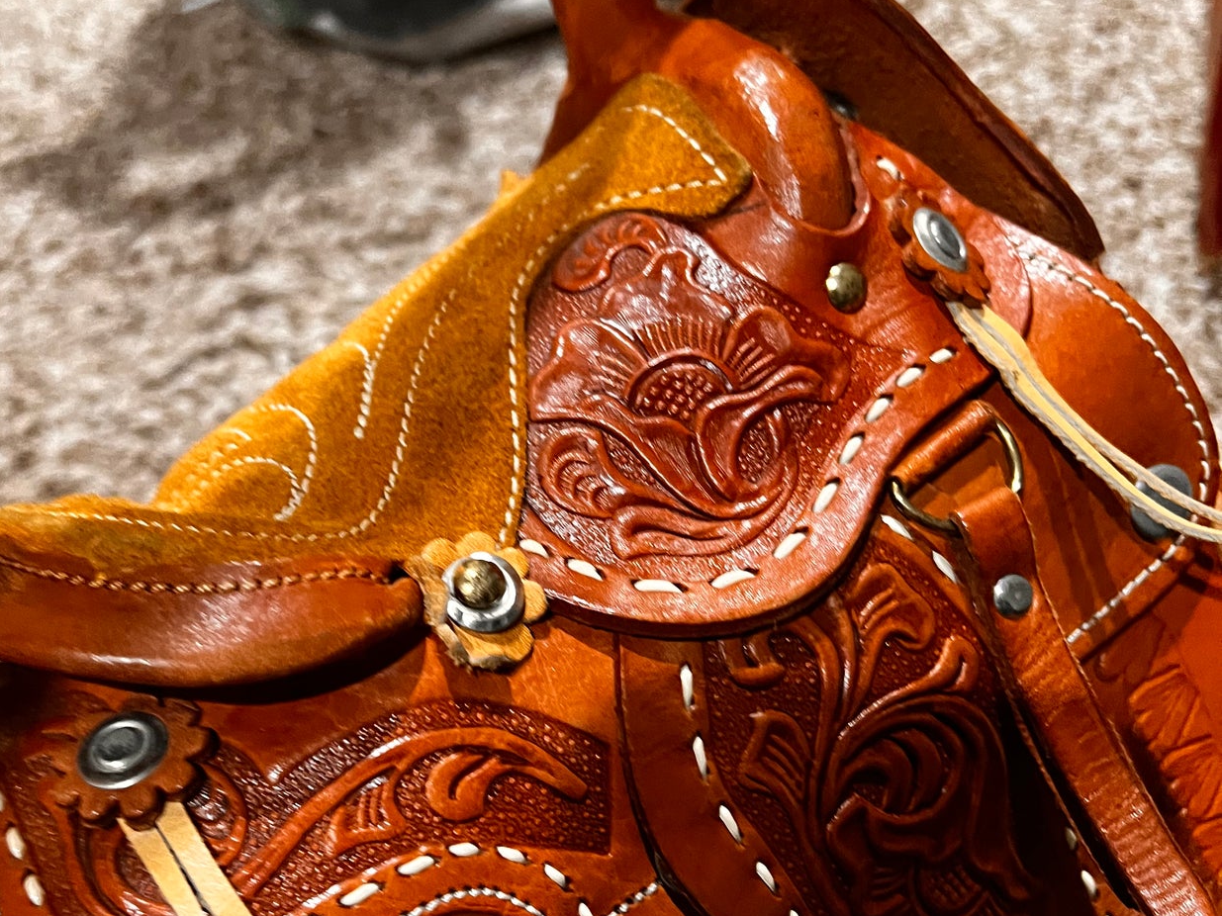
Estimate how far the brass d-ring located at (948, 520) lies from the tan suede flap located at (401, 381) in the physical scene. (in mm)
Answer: 91
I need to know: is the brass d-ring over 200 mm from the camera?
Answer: yes
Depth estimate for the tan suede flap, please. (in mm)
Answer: 293
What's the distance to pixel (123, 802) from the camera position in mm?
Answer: 229
